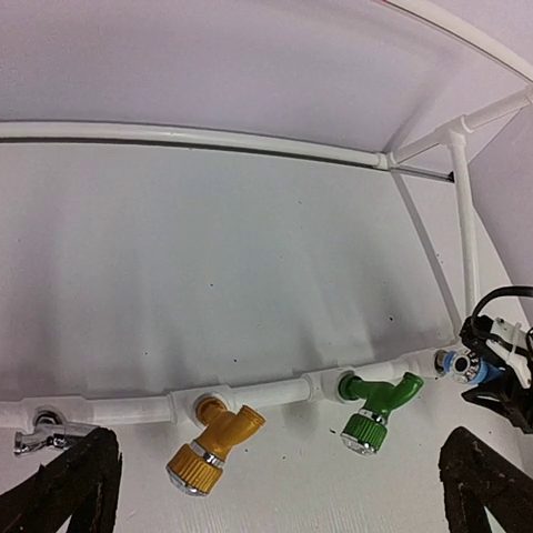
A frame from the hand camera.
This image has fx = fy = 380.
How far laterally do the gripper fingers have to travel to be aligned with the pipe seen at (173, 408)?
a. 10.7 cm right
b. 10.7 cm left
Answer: b. 10.7 cm left
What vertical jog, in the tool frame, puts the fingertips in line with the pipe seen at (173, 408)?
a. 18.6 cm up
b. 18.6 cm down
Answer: b. 18.6 cm down
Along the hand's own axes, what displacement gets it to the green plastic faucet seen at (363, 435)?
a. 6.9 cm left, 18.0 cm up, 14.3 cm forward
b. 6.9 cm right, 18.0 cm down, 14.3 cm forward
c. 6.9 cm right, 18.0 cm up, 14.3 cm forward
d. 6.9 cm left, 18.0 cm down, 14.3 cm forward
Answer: b. 6.9 cm right, 18.0 cm down, 14.3 cm forward
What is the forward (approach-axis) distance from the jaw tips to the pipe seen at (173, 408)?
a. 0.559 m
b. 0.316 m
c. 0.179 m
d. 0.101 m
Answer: c. 0.179 m
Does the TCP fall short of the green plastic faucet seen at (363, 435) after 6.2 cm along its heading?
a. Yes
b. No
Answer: a. Yes
